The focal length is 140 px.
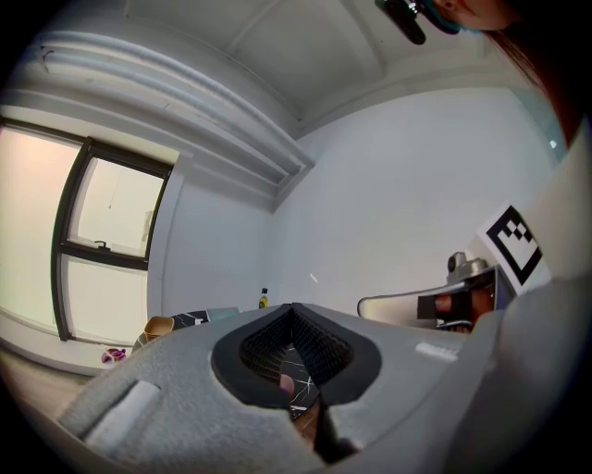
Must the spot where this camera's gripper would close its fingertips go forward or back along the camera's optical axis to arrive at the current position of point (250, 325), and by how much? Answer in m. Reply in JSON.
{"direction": "back", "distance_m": 0.045}

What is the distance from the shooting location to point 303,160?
1.218m

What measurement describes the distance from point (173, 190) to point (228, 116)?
675 millimetres

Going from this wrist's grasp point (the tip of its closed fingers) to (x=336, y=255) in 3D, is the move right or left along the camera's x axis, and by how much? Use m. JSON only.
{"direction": "right", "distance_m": 0.282}

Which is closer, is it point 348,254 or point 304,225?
point 348,254

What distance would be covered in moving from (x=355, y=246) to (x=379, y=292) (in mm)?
324

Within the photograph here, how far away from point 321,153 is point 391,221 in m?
0.945

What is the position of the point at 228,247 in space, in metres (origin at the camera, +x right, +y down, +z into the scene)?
(-0.594, 0.107, 1.160)

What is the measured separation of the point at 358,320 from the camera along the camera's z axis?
2.74 inches

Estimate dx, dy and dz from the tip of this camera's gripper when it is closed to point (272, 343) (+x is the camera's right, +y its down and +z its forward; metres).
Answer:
(-0.022, 0.011, -0.039)

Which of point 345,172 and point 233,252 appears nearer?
point 345,172

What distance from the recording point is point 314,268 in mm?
1063

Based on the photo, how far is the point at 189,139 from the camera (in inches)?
33.68

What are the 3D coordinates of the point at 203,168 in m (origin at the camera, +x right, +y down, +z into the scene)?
(-0.775, -0.566, 0.996)

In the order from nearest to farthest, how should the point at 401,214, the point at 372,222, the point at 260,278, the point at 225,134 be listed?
the point at 401,214 < the point at 372,222 < the point at 225,134 < the point at 260,278

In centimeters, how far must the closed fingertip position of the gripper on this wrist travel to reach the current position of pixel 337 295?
90.7

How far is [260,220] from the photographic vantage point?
1.424 metres

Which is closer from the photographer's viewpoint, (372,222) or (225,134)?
(372,222)

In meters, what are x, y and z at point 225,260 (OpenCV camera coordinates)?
(-0.612, 0.219, 1.135)

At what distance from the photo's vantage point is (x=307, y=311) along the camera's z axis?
0.085 m

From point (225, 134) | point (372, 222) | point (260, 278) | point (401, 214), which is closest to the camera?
point (401, 214)

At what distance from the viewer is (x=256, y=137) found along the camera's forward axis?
98.6cm

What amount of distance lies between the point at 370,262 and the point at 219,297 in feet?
3.981

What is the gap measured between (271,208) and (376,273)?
1.211 meters

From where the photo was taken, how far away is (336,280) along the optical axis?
923mm

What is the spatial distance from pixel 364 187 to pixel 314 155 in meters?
0.682

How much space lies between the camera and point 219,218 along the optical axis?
3.649 ft
